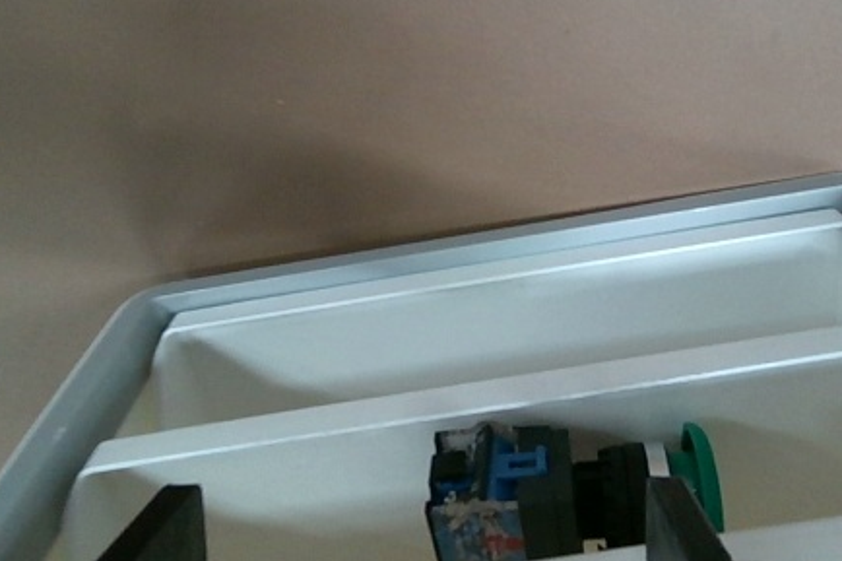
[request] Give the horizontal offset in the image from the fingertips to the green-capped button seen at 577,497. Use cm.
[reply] Right: 3.6 centimeters.
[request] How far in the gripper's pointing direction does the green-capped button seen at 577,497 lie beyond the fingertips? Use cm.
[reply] 2.7 centimeters.
